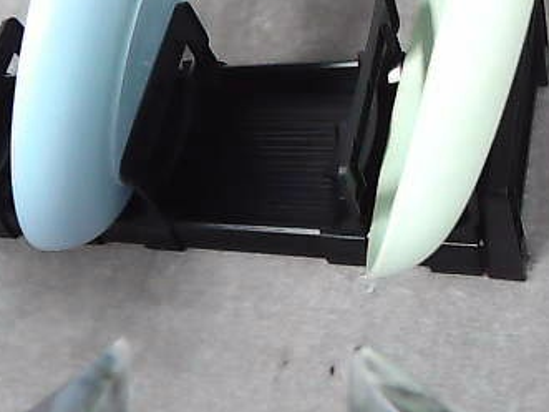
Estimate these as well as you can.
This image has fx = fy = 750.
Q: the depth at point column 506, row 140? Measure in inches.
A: 11.1 in
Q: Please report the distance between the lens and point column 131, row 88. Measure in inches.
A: 13.3 in
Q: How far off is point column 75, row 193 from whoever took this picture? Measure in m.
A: 0.311 m
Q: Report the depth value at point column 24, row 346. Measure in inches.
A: 16.5 in
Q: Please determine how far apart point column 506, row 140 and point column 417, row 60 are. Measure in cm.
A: 11.3 cm
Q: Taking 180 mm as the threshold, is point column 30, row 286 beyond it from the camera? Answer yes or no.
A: yes
